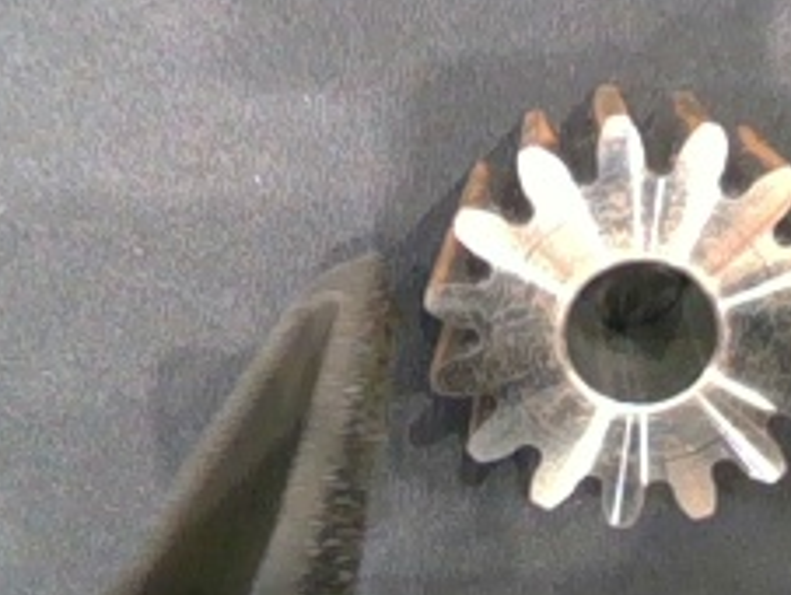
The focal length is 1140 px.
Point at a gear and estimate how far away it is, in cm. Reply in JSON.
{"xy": [638, 323], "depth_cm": 12.0}
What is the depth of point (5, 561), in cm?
14.9
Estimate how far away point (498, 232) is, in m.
0.108
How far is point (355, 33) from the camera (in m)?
0.125
